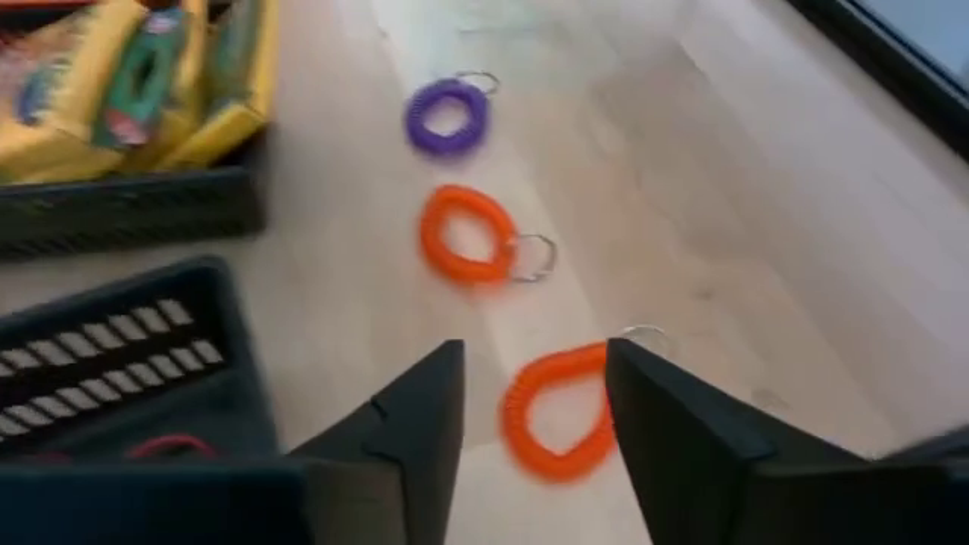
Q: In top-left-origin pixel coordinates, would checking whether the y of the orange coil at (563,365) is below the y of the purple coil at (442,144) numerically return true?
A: No.
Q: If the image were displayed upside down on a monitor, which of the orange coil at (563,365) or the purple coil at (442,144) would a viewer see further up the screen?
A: The orange coil.
